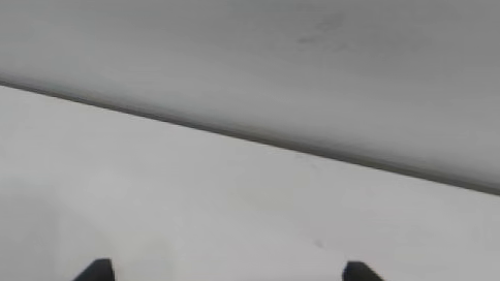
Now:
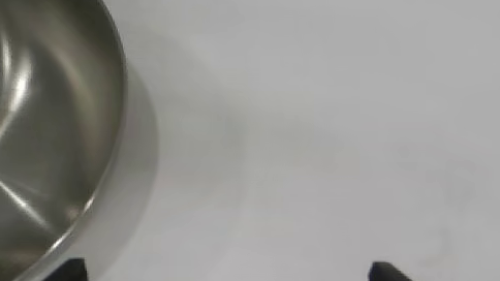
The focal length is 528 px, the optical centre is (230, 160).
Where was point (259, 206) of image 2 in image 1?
out of view
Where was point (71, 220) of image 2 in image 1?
out of view
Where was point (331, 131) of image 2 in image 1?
out of view
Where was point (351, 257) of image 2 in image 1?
out of view
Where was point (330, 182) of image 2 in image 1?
out of view
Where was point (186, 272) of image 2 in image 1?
out of view
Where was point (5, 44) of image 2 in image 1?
out of view
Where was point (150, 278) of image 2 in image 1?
out of view
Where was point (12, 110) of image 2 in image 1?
out of view
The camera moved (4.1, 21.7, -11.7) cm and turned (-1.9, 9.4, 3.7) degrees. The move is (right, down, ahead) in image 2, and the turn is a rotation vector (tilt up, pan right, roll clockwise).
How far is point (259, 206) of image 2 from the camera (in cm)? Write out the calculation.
Match in image 1: out of view, so can't triangulate
Estimated depth ≈ 34.6 cm
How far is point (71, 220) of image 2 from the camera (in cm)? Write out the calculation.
Match in image 1: out of view, so can't triangulate
Estimated depth ≈ 33.8 cm
